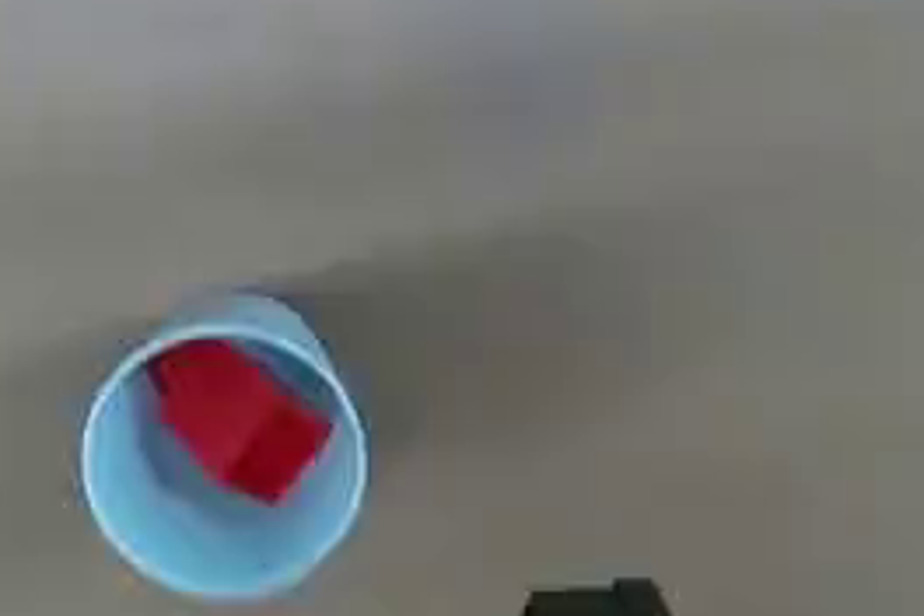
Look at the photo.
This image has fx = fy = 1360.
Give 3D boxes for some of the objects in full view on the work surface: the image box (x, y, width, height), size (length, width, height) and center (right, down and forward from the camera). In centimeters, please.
1. light blue cup: [80, 294, 288, 308], [7.7, 7.5, 7.6], [-7.0, 3.6, 40.8] cm

